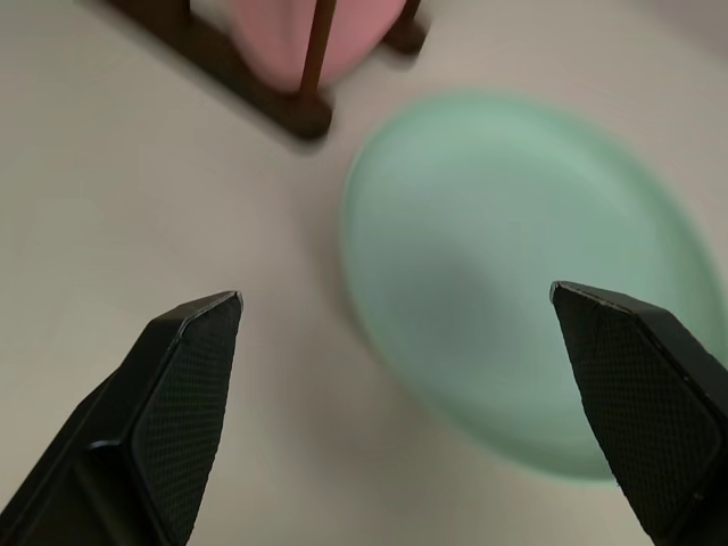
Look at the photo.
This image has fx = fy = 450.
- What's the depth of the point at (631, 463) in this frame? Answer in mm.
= 74
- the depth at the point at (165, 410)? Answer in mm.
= 64
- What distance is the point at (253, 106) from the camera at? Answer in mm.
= 240
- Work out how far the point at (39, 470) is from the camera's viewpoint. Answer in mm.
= 55
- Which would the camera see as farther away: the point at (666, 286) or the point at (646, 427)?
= point at (666, 286)
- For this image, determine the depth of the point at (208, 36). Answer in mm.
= 247
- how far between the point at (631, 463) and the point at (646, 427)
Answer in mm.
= 8
